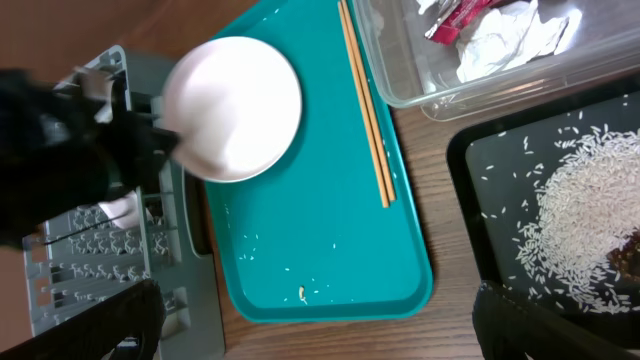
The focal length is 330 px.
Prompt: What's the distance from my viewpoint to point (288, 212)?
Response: That's 43.0cm.

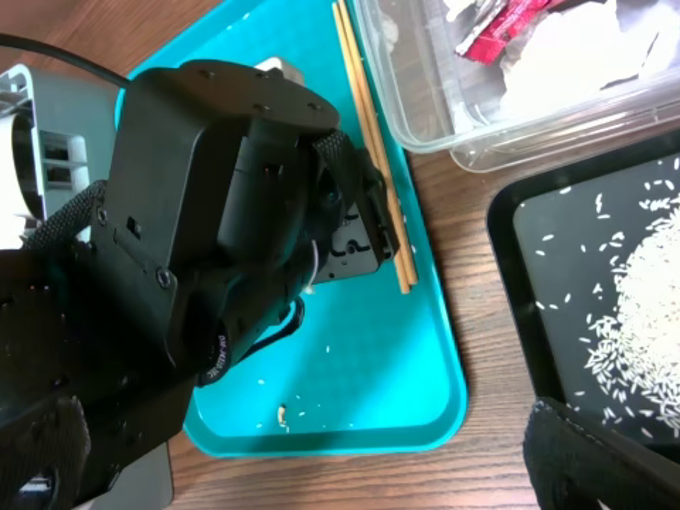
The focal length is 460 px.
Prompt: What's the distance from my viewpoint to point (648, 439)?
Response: That's 29.5cm.

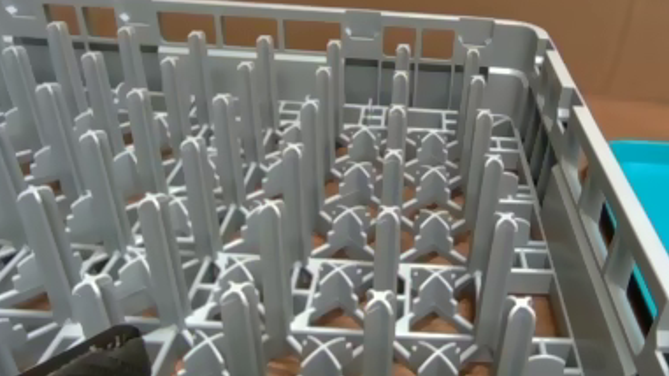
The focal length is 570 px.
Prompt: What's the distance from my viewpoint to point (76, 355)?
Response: That's 8.6cm.

